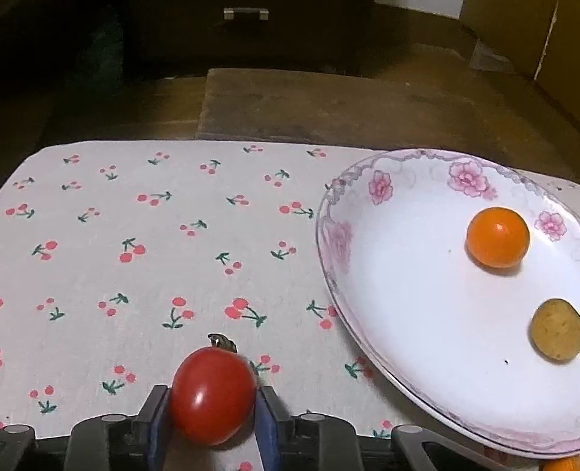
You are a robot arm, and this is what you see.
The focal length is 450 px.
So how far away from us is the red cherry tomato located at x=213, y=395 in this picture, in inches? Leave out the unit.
5.2
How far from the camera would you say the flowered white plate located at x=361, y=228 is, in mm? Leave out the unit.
225
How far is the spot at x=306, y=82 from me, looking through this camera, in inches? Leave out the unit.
16.2
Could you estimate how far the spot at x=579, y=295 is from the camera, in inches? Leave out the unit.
8.6
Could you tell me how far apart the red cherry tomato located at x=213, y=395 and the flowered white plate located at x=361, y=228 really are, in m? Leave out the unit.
0.123
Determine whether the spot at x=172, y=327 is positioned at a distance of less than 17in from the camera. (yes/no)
Yes.
